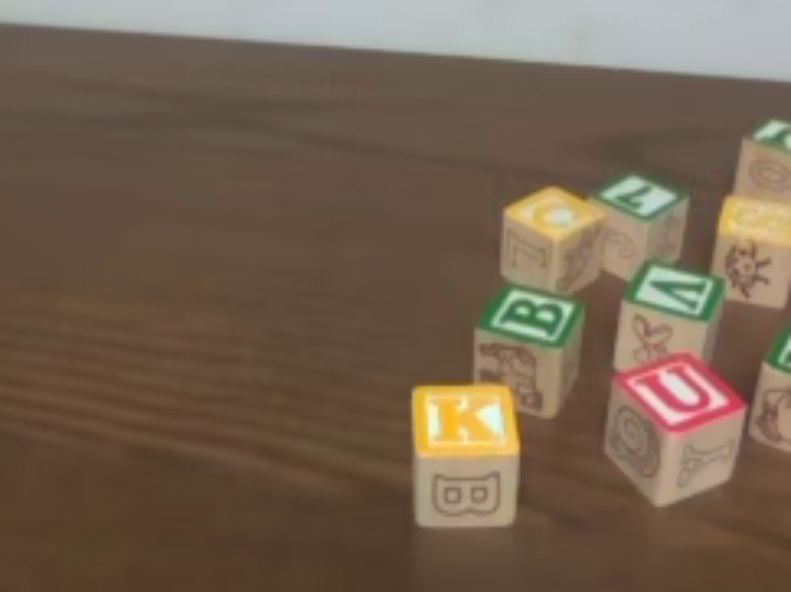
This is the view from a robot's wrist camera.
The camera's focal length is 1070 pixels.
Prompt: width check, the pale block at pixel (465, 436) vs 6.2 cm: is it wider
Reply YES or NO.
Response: NO

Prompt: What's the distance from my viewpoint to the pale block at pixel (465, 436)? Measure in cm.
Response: ~30.6 cm

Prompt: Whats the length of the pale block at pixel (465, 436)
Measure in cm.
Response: ~4.1 cm

